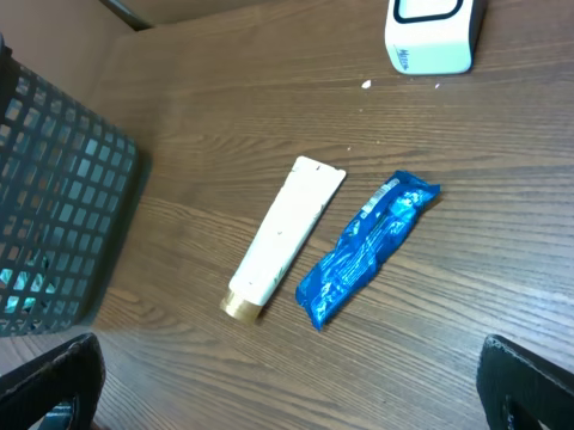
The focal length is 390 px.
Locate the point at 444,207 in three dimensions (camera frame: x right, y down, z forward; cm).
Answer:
(16.1, -0.8, 39.6)

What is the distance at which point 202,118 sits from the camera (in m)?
0.668

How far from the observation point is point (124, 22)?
102.5 cm

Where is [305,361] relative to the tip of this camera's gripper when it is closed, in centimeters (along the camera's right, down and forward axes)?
(2.0, 12.8, 33.4)

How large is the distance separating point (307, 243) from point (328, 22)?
33.7 centimetres

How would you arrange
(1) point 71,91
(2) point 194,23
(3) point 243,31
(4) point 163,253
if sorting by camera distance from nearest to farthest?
1. (4) point 163,253
2. (3) point 243,31
3. (2) point 194,23
4. (1) point 71,91

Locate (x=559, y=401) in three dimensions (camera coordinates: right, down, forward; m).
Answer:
(0.047, 0.032, 0.066)

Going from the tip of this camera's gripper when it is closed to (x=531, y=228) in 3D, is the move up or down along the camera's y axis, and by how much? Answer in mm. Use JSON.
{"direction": "up", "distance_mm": 22}

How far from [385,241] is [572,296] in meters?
0.162

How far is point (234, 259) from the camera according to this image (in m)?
0.530

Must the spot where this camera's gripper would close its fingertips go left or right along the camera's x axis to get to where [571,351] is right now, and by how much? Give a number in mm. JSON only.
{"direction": "right", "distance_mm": 226}

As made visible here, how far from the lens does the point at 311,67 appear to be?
0.561 m

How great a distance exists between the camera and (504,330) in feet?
1.099

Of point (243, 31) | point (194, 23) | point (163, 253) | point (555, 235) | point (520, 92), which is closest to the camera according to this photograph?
point (555, 235)

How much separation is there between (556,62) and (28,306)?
73.7 cm

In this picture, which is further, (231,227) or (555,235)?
(231,227)

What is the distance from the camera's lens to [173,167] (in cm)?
67.1

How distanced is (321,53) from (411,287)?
35.9 cm

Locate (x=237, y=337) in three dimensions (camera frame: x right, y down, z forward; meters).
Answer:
(-0.063, 0.155, 0.489)

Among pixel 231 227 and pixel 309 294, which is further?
pixel 231 227

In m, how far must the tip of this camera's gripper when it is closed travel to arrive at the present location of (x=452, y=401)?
0.314

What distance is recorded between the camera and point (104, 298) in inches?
26.42

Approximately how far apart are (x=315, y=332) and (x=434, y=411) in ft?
0.462

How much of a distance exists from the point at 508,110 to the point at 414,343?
0.252m

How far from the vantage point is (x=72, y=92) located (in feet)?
3.105

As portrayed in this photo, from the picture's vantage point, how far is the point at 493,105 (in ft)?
1.309

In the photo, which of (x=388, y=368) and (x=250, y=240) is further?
(x=250, y=240)
